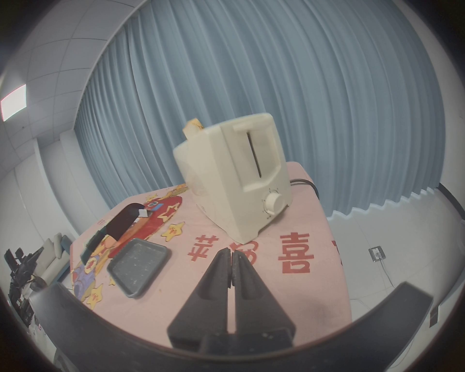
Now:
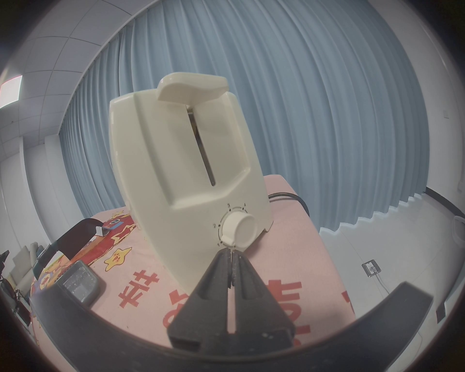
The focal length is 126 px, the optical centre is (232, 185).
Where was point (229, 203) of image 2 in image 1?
[270, 188]
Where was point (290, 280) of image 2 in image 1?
[302, 233]
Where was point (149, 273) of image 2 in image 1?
[209, 236]
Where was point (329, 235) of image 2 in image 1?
[341, 218]
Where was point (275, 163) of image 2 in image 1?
[293, 147]
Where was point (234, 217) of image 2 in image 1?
[272, 196]
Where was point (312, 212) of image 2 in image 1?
[326, 194]
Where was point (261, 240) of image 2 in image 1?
[285, 211]
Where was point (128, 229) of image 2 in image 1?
[173, 208]
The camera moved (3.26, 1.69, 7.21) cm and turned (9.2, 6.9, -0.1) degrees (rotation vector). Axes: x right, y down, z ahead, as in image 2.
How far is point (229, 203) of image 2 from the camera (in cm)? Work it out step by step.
Match in image 1: (270, 188)
Lens distortion: small
Without the rotation = (270, 188) rotated by (-9.2, -6.9, 0.1) degrees = (254, 208)
Shift in x = 254 - 229 = 25 px
Pixels from centre = 254 - 232 = 22 px
Depth = (focal length * move right - pixels from centre * move ahead) / shift = (126 * 3.26 - 22 * 7.21) / 25 = (410.76 - 158.62) / 25 = 252.14 / 25 = 10.1 cm
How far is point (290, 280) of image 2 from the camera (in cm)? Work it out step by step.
Match in image 1: (302, 233)
Lens distortion: too large to triangulate
Estimated depth ≈ 7.5 cm
